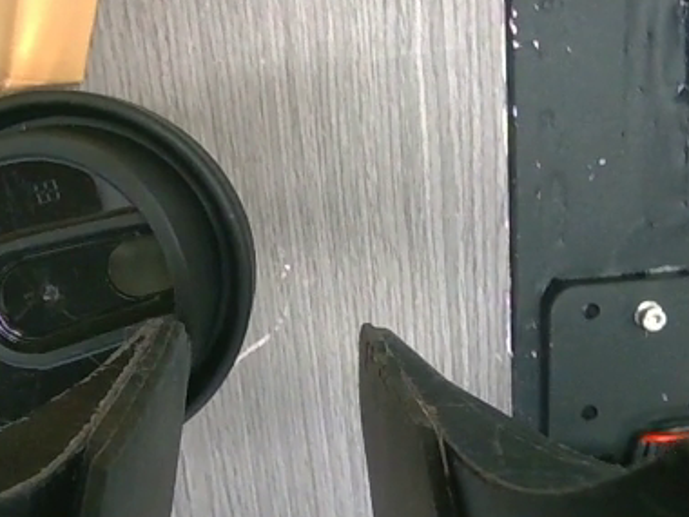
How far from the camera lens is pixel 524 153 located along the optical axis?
0.840ft

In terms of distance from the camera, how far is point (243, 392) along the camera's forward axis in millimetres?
273

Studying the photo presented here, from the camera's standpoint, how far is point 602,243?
266 mm

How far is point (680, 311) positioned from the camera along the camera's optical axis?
271 mm

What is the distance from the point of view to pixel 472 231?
26.3 centimetres

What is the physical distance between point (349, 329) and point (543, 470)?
0.19 m

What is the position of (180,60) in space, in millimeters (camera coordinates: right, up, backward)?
(-56, 68, -240)

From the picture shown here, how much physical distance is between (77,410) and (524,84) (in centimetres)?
20.2

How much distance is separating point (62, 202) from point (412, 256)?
144 millimetres

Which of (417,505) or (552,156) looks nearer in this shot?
(417,505)

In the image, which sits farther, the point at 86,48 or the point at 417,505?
the point at 86,48

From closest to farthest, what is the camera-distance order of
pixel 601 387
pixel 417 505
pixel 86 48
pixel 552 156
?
pixel 417 505 < pixel 86 48 < pixel 552 156 < pixel 601 387

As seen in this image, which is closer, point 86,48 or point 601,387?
point 86,48

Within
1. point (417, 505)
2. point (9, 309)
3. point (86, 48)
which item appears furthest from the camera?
point (86, 48)

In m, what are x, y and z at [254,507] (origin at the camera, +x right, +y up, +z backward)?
(-0.036, -0.100, -0.285)

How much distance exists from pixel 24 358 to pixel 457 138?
16.4 cm

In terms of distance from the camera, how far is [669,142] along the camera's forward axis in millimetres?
257

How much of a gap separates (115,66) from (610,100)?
0.563 ft

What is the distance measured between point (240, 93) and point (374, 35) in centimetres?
5.0

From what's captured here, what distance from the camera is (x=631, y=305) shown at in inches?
10.62

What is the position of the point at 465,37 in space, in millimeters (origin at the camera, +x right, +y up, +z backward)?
(41, 75, -246)

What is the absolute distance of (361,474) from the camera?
11.21 inches

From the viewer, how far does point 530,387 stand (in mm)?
279
